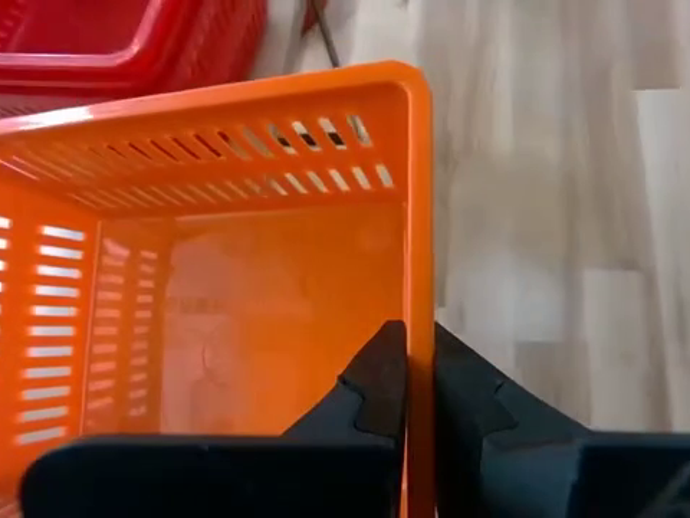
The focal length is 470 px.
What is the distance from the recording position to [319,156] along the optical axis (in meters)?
0.149

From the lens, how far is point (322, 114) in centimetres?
12.7

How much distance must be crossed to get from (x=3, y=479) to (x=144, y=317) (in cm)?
7.6

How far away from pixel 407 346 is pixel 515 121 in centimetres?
31.4

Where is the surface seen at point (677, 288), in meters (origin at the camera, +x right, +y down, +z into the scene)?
(0.211, 0.019, 0.281)

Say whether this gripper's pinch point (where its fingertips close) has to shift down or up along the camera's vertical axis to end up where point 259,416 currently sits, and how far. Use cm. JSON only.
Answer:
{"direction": "down", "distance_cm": 3.7}

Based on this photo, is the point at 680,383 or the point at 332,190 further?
the point at 680,383

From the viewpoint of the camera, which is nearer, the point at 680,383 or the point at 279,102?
the point at 279,102

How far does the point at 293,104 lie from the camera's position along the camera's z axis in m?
0.124

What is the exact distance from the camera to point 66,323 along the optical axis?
7.80 inches

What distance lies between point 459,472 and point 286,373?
0.111m

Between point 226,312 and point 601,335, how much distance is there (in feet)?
0.756

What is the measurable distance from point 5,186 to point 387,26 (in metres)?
0.341

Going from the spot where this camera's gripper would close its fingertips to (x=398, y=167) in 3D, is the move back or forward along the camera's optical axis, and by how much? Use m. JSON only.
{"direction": "forward", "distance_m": 0.039}

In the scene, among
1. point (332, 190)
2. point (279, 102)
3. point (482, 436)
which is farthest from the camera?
point (332, 190)

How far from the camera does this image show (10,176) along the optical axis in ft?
0.587

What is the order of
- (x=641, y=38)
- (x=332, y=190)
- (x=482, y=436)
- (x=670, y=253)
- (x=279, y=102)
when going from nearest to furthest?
(x=482, y=436)
(x=279, y=102)
(x=332, y=190)
(x=670, y=253)
(x=641, y=38)

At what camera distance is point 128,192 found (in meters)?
0.185

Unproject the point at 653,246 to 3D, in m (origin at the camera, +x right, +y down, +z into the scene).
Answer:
(0.204, -0.008, 0.294)

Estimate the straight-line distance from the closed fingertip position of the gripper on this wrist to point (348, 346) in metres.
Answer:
0.060

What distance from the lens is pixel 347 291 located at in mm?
171

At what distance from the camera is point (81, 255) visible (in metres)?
0.204

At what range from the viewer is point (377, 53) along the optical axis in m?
0.408

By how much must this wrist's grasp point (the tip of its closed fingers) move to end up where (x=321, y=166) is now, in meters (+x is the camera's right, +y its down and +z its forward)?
(-0.024, -0.051, 0.046)

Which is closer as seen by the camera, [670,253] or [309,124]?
[309,124]

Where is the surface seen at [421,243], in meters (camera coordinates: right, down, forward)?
(0.016, -0.003, 0.096)

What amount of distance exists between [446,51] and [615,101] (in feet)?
0.467
